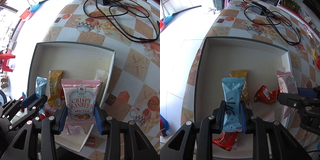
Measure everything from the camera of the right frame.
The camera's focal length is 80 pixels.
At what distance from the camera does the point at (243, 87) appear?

14.8cm

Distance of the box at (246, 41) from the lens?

15.8cm

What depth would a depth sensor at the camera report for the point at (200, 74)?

13.9cm

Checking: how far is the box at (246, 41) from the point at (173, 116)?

101.1cm

